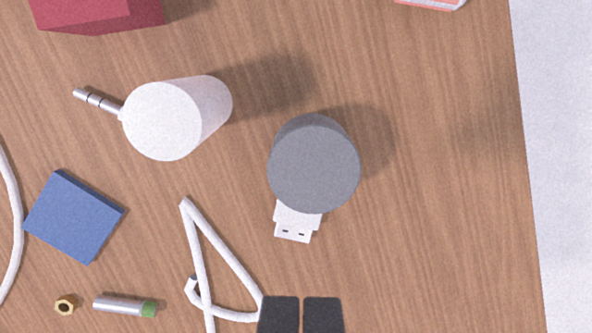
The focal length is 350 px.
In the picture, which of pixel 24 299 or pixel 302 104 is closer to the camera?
pixel 302 104

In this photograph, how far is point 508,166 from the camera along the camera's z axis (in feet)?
0.771

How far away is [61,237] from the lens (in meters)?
0.244

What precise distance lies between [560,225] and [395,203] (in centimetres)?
102.3

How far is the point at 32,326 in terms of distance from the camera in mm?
273

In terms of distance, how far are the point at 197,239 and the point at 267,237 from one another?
0.160ft

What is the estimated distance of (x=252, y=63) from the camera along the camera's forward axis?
8.54 inches

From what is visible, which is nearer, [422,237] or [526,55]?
[422,237]

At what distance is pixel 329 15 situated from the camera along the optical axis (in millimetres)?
209

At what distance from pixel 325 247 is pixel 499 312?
14.4cm

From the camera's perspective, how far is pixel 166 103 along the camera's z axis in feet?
0.489

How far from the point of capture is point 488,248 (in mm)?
253

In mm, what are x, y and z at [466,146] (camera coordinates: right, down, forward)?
(111, -13, 231)

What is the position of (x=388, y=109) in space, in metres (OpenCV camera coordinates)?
(0.059, -0.036, 0.225)

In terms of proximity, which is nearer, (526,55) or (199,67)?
(199,67)

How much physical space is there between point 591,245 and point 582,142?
12.44 inches

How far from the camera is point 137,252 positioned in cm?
25.4
